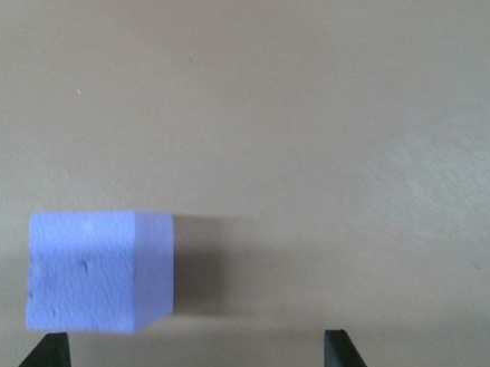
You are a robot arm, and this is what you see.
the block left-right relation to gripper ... left
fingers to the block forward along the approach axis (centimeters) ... 4.8
